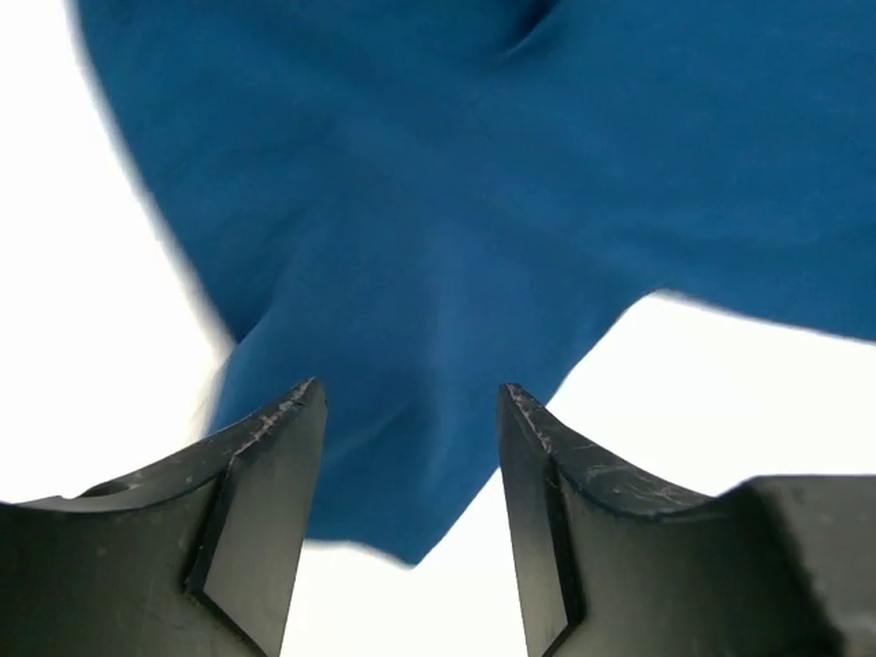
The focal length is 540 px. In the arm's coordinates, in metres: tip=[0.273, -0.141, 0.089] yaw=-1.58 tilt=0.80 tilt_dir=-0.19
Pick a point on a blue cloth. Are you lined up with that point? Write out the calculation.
Blue cloth: at (418, 197)
Where the gripper would land if it went straight down: (387, 361)
Error right in the image ≈ 0.012 m
Error up in the image ≈ 0.063 m
Image right, in the arm's axes = (cos(yaw), sin(yaw)) = (cos(-1.58), sin(-1.58)) = (-0.009, -1.000)
Image up, in the arm's axes = (-sin(yaw), cos(yaw)) = (1.000, -0.009)
Move = error right · image right + error up · image up = 0.012 · (-0.009, -1.000) + 0.063 · (1.000, -0.009) = (0.063, -0.013) m
New position = tip + move = (0.273, -0.141) + (0.063, -0.013) = (0.336, -0.154) m
Length of the move = √(0.063² + (-0.013)²) = 0.064 m
Lined up (within 0.02 m)? 0.064 ≥ 0.02, so no
